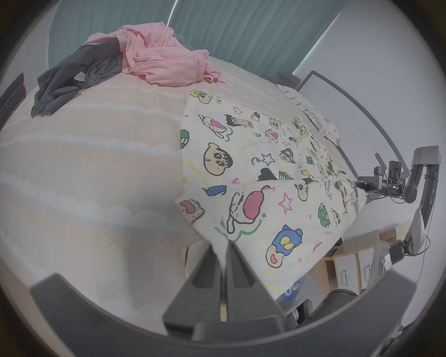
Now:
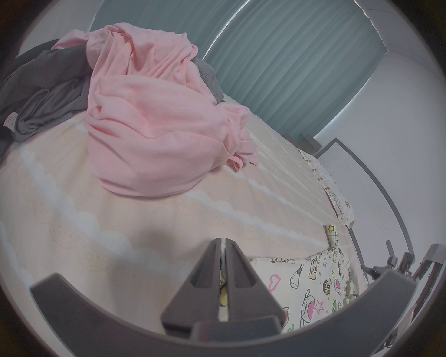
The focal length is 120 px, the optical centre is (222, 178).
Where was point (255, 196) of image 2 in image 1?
[224, 90]
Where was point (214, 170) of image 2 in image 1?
[197, 81]
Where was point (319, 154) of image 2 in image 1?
[299, 87]
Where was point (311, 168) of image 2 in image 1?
[289, 97]
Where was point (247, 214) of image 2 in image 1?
[218, 93]
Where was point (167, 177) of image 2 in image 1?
[180, 73]
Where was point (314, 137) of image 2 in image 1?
[293, 73]
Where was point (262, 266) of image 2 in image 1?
[227, 102]
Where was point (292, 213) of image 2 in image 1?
[254, 102]
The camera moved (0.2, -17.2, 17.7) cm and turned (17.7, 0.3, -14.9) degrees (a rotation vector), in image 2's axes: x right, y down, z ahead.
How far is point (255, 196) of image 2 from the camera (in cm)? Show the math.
Same point in image 1: (224, 90)
Lens distortion: too large to triangulate
Depth ≈ 19.2 cm
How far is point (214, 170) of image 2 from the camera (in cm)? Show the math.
Same point in image 1: (197, 81)
Lens distortion: too large to triangulate
Depth ≈ 17.8 cm
